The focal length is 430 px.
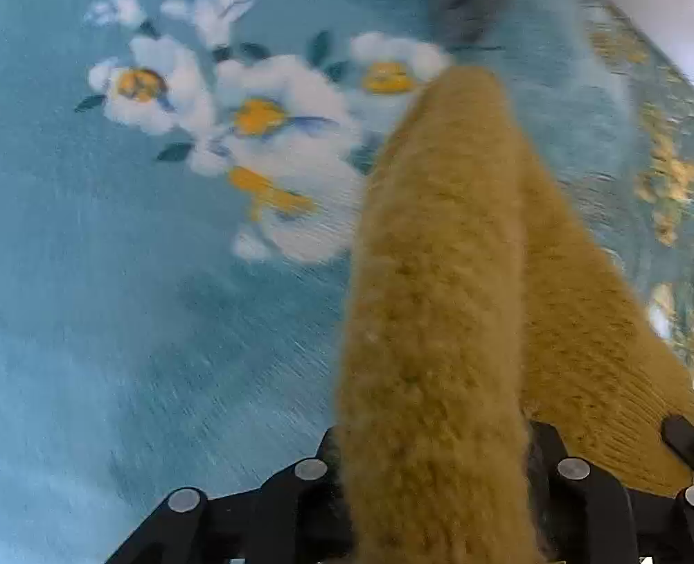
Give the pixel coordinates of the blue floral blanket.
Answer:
(47, 238)

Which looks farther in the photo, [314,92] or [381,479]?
[314,92]

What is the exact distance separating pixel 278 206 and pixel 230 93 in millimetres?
62

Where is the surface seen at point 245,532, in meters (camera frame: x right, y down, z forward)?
(-0.022, 0.049, 0.073)

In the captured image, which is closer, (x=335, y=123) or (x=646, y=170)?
(x=335, y=123)

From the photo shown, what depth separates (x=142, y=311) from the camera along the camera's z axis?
19.1cm

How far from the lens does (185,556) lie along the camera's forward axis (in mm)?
59

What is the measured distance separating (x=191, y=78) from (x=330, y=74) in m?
0.073

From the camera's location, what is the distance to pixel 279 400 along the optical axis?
0.742 ft

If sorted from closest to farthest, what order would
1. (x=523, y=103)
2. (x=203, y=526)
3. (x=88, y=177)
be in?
(x=203, y=526), (x=88, y=177), (x=523, y=103)

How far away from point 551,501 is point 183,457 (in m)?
0.197

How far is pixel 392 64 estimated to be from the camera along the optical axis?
0.708ft

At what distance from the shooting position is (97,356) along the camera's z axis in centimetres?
18.4

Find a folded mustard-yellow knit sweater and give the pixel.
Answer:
(442, 274)

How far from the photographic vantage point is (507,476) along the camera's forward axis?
0.070 meters

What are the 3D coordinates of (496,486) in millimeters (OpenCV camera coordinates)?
(25, 38, 67)

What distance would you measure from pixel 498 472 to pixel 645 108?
38.6cm

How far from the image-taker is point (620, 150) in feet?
0.953

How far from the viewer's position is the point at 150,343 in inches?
7.67
